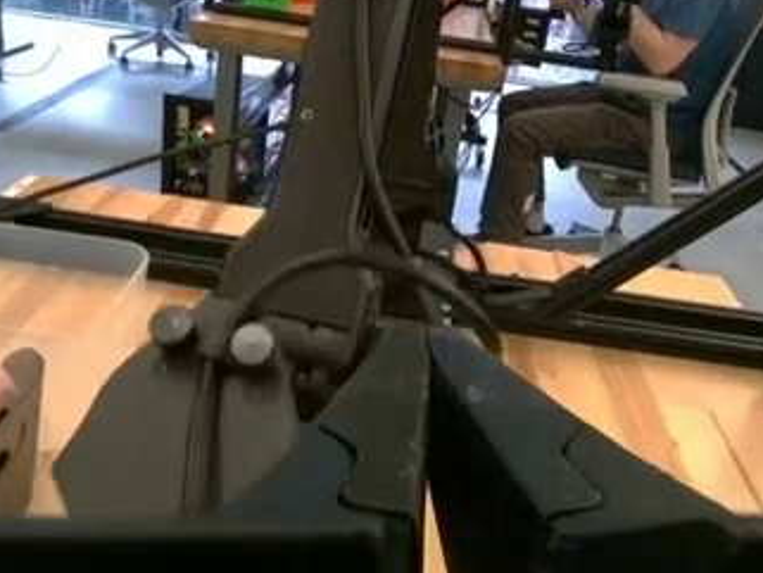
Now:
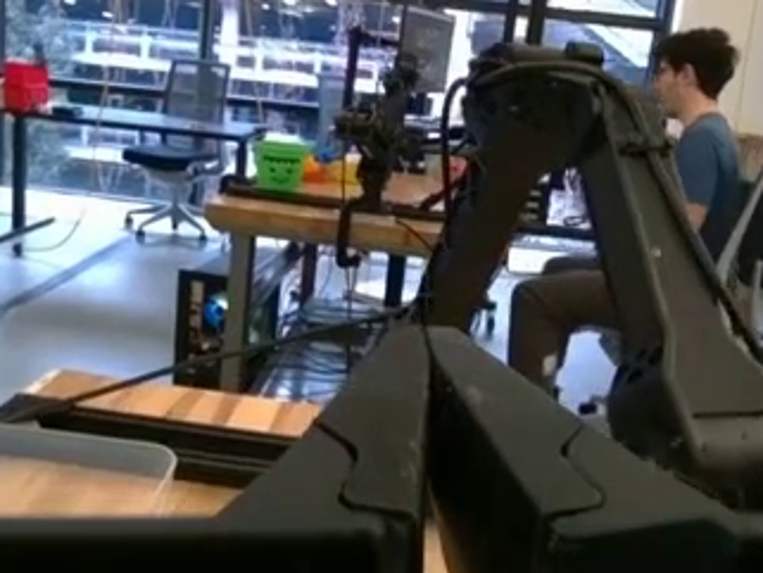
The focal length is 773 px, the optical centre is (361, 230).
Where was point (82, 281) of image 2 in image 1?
[65, 108]
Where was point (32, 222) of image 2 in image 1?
[10, 46]
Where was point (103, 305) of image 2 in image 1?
[88, 132]
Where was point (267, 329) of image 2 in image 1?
[255, 156]
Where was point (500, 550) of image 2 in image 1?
on the gripper
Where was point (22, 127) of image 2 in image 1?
out of view
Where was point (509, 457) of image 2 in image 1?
on the gripper
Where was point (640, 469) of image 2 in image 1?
on the gripper
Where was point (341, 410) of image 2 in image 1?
on the gripper
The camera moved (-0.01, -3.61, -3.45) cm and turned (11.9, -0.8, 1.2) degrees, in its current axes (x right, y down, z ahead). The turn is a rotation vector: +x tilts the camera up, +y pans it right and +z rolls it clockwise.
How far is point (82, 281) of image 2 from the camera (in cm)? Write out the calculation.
Match in image 1: (65, 108)
Lens distortion: small
With the camera's turn undone = (65, 108) rotated by (-11.9, 0.8, -1.2) degrees = (79, 276)
Parallax in y = 276 - 281 = -5 px, too small to triangulate
Depth by eye ≈ 387.3 cm
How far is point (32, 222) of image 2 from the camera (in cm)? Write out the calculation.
Match in image 1: (10, 46)
Lens distortion: small
With the camera's turn undone = (10, 46) rotated by (-11.9, 0.8, -1.2) degrees = (30, 217)
Parallax in y = 217 - 222 = -5 px, too small to triangulate
Depth by eye ≈ 470.6 cm
